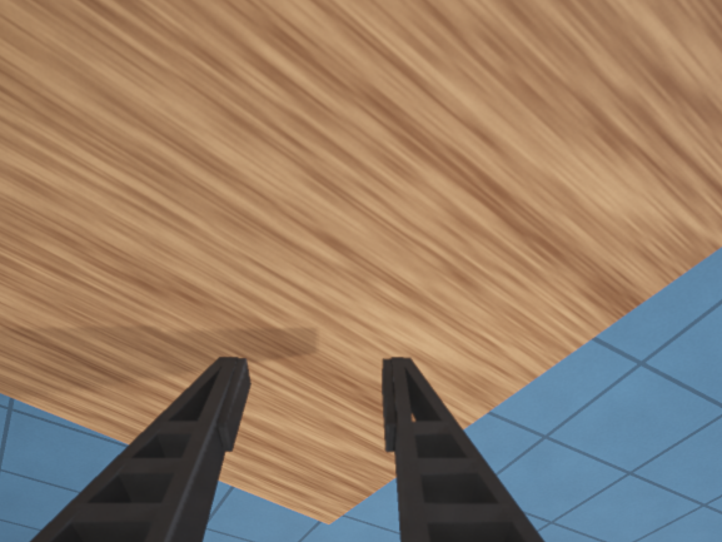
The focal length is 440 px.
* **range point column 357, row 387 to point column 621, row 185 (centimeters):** 8.0
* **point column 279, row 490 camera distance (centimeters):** 15.2
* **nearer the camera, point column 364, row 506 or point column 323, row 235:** point column 323, row 235
